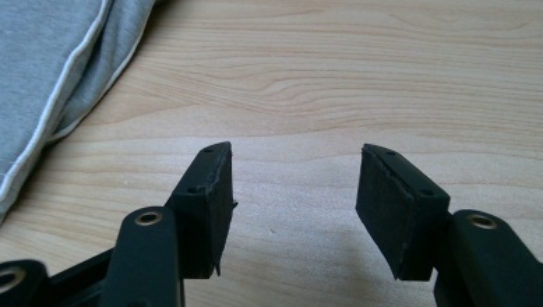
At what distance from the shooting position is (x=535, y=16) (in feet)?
0.593

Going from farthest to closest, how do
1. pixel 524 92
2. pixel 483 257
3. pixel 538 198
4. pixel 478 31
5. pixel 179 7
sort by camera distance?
pixel 179 7 → pixel 478 31 → pixel 524 92 → pixel 538 198 → pixel 483 257

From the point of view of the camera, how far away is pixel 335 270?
0.115 metres

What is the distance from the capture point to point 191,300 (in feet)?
0.372

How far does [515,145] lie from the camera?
0.136 meters

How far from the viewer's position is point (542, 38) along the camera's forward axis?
170 mm

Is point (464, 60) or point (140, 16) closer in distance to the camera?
point (464, 60)

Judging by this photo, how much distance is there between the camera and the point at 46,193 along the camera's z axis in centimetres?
14.7

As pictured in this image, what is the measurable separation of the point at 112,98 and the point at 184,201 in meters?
0.138

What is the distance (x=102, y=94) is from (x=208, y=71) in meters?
0.064

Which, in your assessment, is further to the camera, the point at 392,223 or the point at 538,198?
the point at 538,198

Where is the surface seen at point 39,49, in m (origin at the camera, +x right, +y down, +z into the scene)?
(-0.135, -0.061, 0.177)

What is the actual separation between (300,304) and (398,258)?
0.159 feet

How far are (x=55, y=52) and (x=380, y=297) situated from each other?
0.210 meters

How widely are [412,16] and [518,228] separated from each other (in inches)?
5.51

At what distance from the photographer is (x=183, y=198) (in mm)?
72

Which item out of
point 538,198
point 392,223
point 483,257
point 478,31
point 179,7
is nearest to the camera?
point 483,257

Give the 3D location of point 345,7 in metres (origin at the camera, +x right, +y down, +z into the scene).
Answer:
(0.050, -0.098, 0.205)

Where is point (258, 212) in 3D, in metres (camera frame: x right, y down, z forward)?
(-0.005, 0.026, 0.130)

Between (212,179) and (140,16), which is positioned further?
(140,16)

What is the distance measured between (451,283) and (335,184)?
7.1 cm

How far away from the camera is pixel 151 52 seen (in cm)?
20.0

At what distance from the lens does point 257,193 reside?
0.445ft
